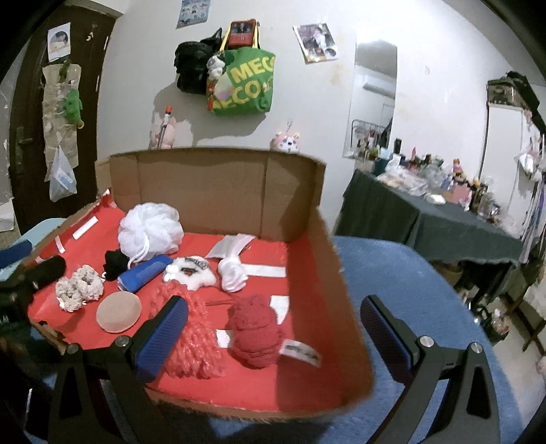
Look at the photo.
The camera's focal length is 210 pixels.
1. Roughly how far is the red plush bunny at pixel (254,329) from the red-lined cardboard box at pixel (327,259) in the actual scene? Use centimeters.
That's roughly 9.3 cm.
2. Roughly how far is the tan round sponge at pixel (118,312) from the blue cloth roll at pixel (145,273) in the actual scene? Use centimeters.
That's roughly 6.1 cm.
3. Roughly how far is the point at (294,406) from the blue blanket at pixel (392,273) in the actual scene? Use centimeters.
That's roughly 25.0 cm.
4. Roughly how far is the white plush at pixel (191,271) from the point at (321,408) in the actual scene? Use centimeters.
That's roughly 19.2 cm.
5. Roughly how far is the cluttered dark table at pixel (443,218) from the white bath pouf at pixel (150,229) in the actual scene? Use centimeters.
That's roughly 82.5 cm.
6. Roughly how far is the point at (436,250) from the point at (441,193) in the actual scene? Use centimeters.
That's roughly 44.5 cm.
